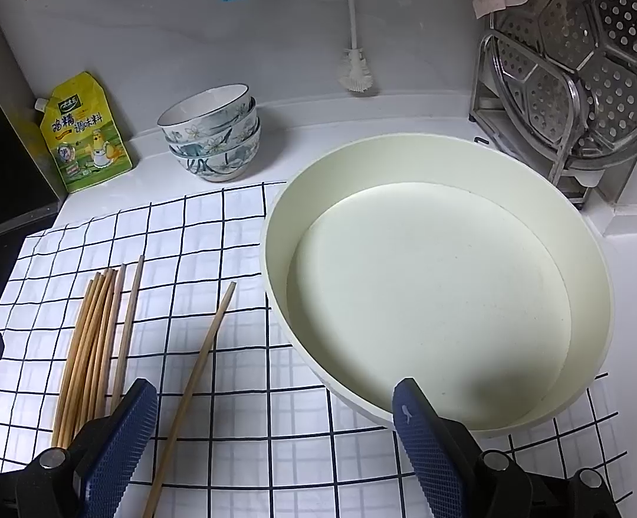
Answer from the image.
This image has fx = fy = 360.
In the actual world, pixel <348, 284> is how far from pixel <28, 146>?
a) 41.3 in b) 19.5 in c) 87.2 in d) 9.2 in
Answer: b
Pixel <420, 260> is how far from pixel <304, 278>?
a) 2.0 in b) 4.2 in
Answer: b
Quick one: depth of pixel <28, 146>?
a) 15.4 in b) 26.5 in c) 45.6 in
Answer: a
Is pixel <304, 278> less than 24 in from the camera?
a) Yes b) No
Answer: a
